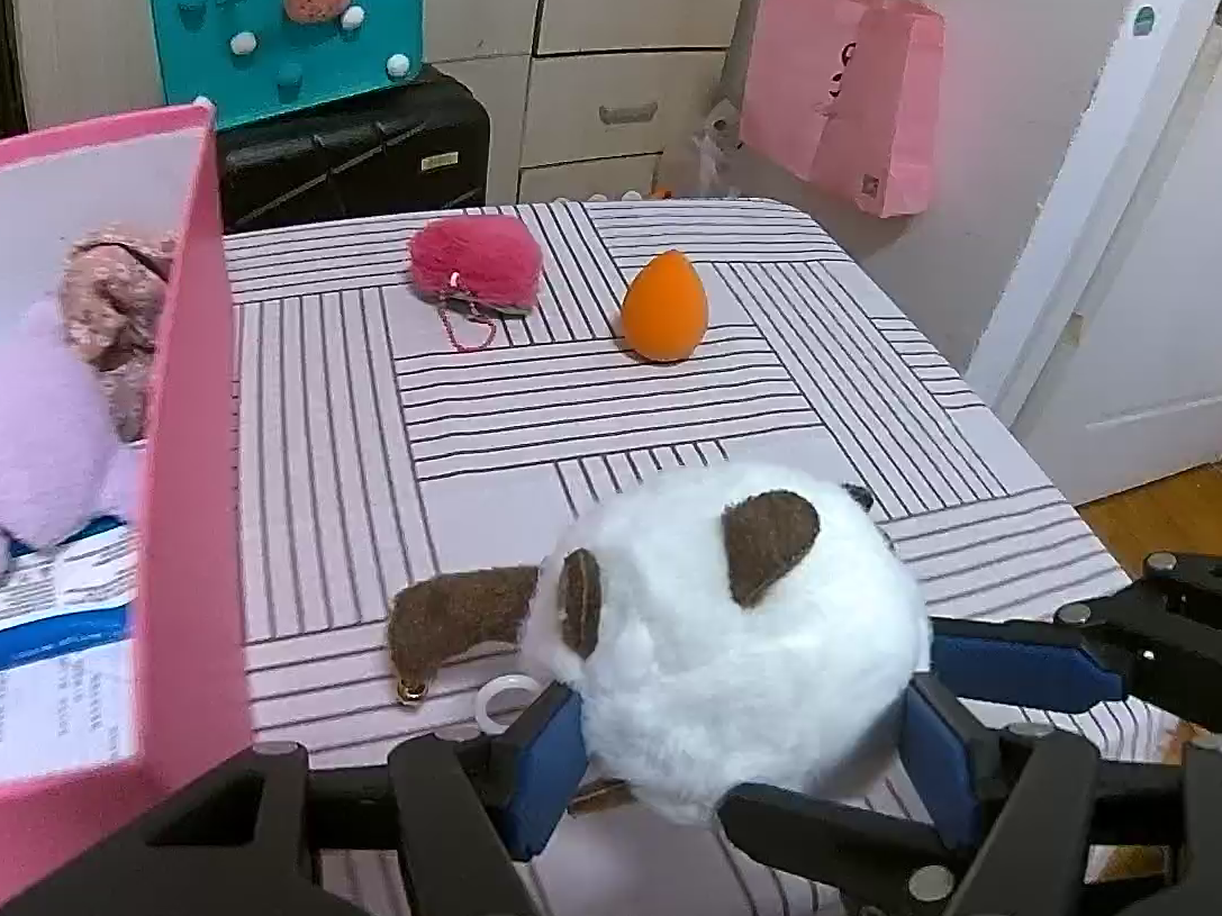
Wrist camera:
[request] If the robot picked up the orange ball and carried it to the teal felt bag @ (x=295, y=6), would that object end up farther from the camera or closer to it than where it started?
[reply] Farther.
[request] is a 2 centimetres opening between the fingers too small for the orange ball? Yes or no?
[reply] Yes.
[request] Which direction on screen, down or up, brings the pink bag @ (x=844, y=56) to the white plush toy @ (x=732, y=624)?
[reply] Down.
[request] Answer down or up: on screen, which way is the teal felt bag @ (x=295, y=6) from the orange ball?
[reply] Up.
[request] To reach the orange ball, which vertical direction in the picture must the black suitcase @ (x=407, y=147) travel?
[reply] Down.
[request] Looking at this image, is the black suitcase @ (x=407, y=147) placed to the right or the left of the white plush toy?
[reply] Left.
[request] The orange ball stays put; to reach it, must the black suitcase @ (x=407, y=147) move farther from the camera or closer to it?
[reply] Closer.
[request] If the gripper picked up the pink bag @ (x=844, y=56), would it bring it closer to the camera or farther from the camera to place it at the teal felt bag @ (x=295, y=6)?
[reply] Closer.
